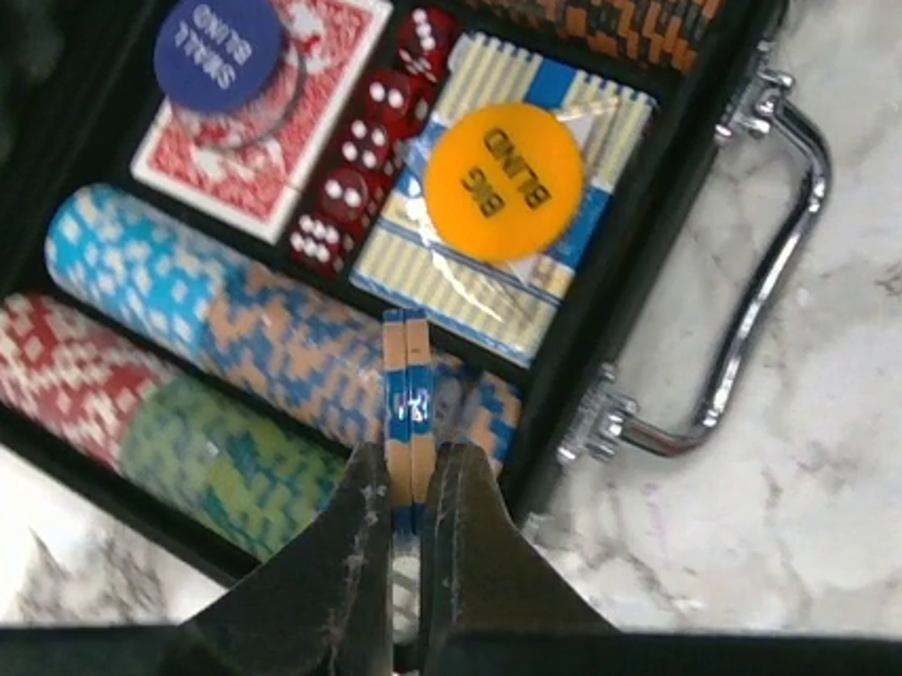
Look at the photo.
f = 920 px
Width across the yellow button, please. In mm, please. A rough figure will do. Leave out the unit.
48
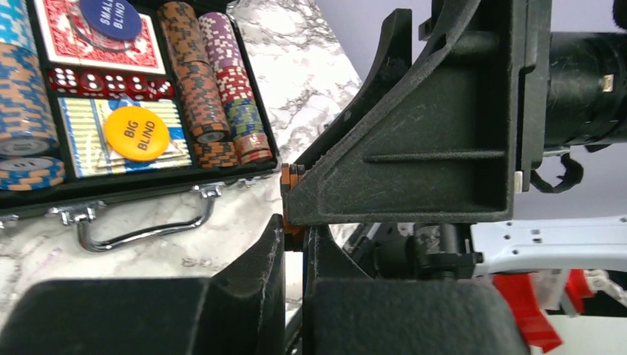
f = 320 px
Width across the orange round BIG BLIND button, please. In mm, please. A rough figure will do. Leave out the unit.
48
